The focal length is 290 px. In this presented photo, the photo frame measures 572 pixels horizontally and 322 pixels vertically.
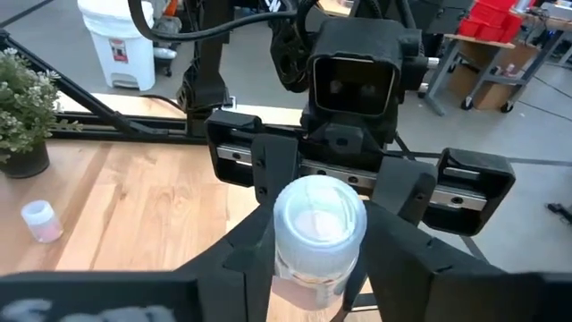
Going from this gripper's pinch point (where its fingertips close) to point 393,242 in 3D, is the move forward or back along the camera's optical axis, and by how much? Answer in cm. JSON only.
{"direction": "back", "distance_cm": 3.5}

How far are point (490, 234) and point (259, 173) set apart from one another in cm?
209.2

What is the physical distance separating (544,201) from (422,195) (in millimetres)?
2721

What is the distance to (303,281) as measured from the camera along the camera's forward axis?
0.371 feet

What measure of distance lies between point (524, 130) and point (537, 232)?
1641 mm

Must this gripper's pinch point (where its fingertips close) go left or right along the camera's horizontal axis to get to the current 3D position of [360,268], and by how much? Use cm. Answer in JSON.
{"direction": "right", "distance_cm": 2.1}

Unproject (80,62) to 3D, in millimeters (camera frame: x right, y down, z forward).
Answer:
(-1755, -855, 2437)

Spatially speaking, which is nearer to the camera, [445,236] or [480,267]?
[480,267]

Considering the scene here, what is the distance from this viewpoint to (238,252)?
6.6 centimetres

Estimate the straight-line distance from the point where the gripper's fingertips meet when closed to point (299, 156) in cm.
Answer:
8.0

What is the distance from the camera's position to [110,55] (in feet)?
6.845

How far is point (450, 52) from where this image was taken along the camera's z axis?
282.5 centimetres

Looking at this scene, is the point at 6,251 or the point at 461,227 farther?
the point at 6,251

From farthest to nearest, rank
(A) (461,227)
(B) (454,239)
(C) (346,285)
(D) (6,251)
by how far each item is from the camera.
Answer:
(B) (454,239), (D) (6,251), (A) (461,227), (C) (346,285)

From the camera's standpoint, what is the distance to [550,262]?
5.579 feet

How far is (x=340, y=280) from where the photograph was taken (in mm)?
114

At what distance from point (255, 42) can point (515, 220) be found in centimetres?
312.6

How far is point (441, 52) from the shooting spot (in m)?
2.941

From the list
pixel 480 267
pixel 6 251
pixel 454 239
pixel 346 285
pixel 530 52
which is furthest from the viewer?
pixel 530 52

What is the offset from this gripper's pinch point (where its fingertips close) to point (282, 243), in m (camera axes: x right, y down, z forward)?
(-0.012, 0.010, -0.008)

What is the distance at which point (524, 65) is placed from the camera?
296.8cm

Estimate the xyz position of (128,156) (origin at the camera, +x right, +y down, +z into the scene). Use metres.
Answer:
(-0.323, -0.014, 0.585)

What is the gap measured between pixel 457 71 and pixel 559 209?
1870mm

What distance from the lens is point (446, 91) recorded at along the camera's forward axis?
3.447 m

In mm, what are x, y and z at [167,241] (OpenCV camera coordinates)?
(-191, 126, 460)

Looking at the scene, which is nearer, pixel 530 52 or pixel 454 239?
pixel 454 239

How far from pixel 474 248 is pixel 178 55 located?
2.923 metres
